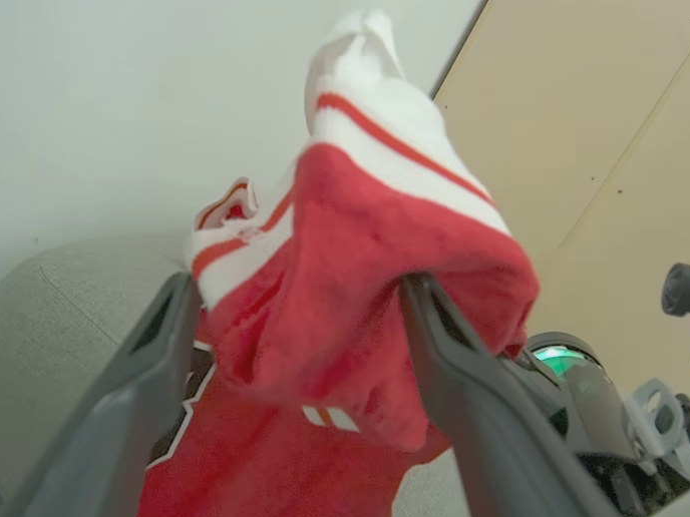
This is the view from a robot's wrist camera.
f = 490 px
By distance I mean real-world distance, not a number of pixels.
**Distance of the spot at (313, 28) relative to the spot at (43, 374)?**
775mm.

**The spot at (137, 213) from the spot at (36, 310), distance?**
347mm.

**Which would the camera see as farther away: the spot at (137, 213) or the spot at (444, 332)?**
The spot at (137, 213).

**the depth at the spot at (313, 28)?**
927mm.

**Distance of the spot at (43, 374) from the lens?**
441mm.

**Are the camera and the spot at (238, 92) separated by more than 400mm?**
Yes.

